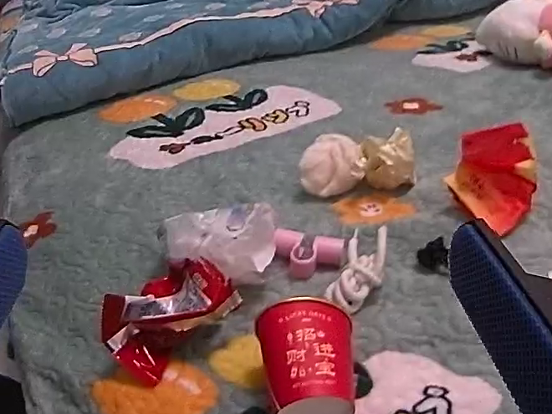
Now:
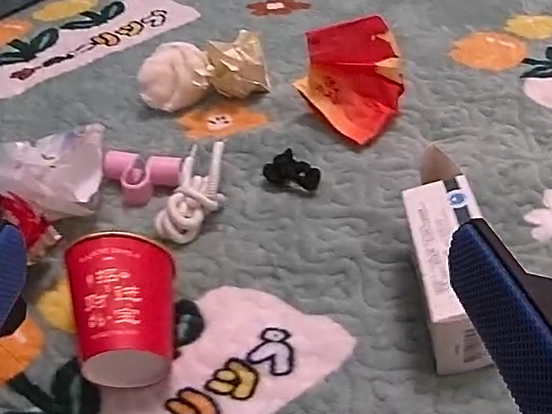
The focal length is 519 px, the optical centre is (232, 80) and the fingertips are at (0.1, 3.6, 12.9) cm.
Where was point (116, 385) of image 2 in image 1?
out of view
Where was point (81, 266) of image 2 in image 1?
[280, 325]
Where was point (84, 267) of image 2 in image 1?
[284, 326]
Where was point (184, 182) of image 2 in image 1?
[352, 260]
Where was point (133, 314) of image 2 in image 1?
[330, 367]
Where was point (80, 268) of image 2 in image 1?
[279, 327]
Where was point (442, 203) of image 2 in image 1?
out of view
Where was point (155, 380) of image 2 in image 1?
out of view
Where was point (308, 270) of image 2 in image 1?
[459, 340]
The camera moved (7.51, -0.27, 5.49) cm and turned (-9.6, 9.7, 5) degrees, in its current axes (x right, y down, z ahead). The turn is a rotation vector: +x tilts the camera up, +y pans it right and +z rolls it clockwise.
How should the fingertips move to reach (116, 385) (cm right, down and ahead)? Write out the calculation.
Same point in image 1: out of view, so can't triangulate
Estimated depth ~ 25.2 cm
Right of the camera ~ -6.5 cm
Down from the camera ~ 17.3 cm
Offset = (right, down, depth) - fingertips = (-6.5, 17.3, 25.2) - (0.1, 3.6, 12.9) = (-6.6, 13.7, 12.3) cm
Between the fingers? no
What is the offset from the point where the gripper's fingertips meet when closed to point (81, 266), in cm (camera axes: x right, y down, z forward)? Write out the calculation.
Same point in image 1: (280, 325)
Lens distortion: too large to triangulate
Estimated depth ~ 27.6 cm
Right of the camera ~ -8.7 cm
Down from the camera ~ 10.7 cm
Offset = (right, down, depth) - fingertips = (-8.7, 10.7, 27.6) - (0.1, 3.6, 12.9) = (-8.8, 7.1, 14.7) cm
Between the fingers? no
